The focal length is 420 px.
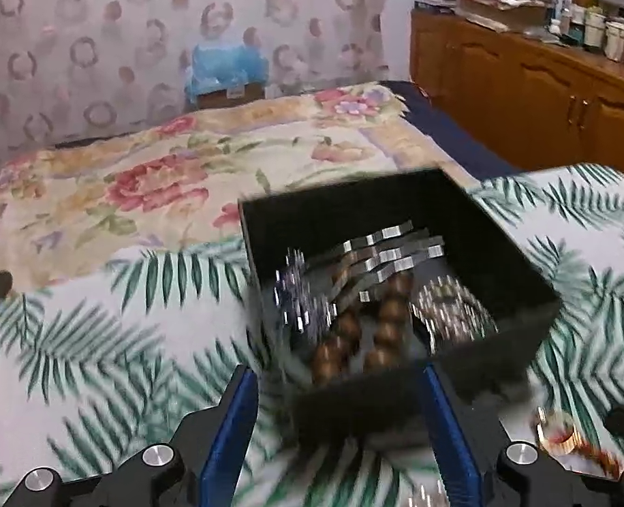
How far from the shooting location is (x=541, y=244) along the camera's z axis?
0.279 meters

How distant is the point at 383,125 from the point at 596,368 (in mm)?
1077

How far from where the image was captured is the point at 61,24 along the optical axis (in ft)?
4.652

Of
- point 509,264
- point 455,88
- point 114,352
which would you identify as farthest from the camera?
point 455,88

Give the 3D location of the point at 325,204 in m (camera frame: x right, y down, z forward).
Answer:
(0.008, -0.029, 0.245)

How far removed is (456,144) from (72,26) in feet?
5.499

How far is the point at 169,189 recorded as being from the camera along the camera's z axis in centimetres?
95.0

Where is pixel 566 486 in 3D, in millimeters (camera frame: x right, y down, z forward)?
(46, 43, 58)

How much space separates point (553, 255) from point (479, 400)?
142 millimetres

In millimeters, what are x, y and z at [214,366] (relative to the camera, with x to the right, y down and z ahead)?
(-53, 60, 216)

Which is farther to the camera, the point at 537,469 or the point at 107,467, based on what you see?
the point at 107,467

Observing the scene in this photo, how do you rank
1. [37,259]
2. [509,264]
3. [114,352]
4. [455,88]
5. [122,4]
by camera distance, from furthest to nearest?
[455,88] → [122,4] → [37,259] → [114,352] → [509,264]

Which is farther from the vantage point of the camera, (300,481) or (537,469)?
(300,481)

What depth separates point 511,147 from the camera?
1.540 meters

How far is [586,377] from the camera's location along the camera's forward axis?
19.0cm

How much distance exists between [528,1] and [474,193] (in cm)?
152.9

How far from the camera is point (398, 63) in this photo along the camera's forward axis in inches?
81.14

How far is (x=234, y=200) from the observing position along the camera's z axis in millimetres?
888

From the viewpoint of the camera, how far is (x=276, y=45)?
183.2 centimetres

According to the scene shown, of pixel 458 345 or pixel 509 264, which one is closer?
pixel 458 345

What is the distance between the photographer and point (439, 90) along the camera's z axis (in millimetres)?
1916

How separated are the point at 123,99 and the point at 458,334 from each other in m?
1.968
